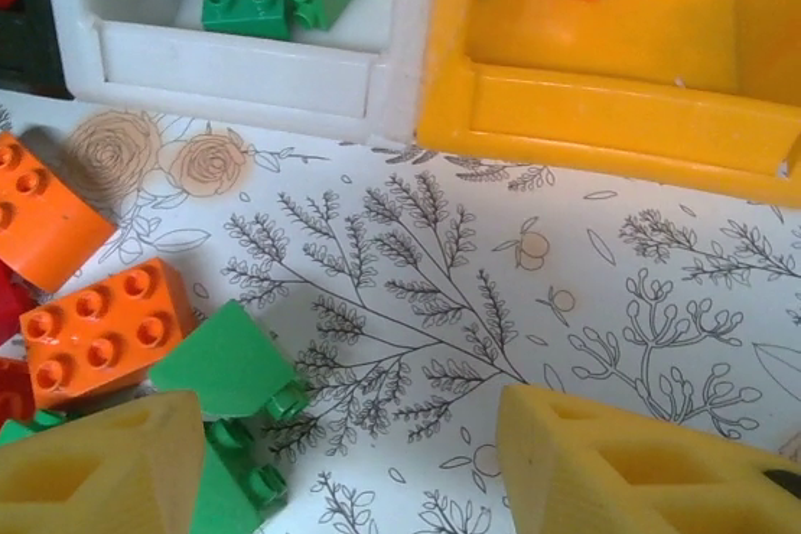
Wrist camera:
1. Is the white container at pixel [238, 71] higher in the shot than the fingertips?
Yes.
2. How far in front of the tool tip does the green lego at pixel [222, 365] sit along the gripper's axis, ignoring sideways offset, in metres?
0.050 metres or so.
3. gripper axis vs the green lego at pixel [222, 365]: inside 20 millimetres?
No
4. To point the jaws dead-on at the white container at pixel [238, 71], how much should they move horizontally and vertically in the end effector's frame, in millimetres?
The gripper should go 34 millimetres to the left and 33 millimetres up.
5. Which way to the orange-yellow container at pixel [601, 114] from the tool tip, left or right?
Going by the photo, right.
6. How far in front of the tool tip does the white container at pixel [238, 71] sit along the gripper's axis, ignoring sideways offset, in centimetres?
Approx. 11.0 centimetres.
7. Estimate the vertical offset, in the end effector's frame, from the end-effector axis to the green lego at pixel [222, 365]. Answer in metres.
In the gripper frame, the vertical correction needed to align with the green lego at pixel [222, 365] is 0.034 metres down.
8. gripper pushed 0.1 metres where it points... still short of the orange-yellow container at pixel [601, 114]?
No
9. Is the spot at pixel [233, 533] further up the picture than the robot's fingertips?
No.
